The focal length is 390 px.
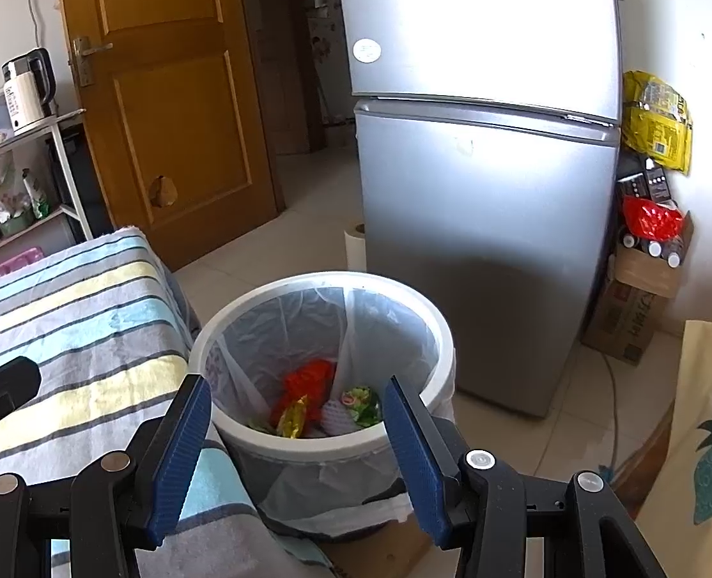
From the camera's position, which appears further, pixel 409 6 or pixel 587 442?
pixel 587 442

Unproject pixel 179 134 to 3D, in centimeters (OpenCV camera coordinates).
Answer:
(-64.9, -59.0, 129.4)

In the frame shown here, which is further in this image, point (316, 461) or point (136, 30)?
point (136, 30)

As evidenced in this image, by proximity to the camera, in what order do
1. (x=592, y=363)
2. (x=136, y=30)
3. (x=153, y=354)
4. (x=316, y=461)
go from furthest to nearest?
(x=136, y=30)
(x=592, y=363)
(x=153, y=354)
(x=316, y=461)

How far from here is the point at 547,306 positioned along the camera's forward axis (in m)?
0.63

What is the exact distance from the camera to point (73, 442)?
201 mm

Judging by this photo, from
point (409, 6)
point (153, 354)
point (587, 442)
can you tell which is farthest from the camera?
point (587, 442)

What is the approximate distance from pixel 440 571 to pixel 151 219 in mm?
1408

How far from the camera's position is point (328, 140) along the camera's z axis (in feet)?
10.11

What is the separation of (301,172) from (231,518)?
8.152ft

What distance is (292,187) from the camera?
221.3 centimetres

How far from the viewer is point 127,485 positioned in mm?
64

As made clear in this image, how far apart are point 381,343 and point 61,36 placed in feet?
5.51

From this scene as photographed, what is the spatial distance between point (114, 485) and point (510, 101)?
61.7 cm

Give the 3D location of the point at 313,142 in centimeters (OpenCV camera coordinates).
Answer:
(-31.1, -116.0, 294.8)

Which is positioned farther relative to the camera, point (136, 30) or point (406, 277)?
point (136, 30)

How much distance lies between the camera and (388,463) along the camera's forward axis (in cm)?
29.0

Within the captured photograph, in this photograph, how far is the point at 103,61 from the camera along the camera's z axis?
0.94 metres

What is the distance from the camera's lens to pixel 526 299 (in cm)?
65.1

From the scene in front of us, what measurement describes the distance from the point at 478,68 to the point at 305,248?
3.713 feet

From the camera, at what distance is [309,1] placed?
264.9 cm

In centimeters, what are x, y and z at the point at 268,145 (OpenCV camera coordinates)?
(-38.5, -65.6, 167.6)

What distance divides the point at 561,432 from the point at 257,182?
4.972 ft
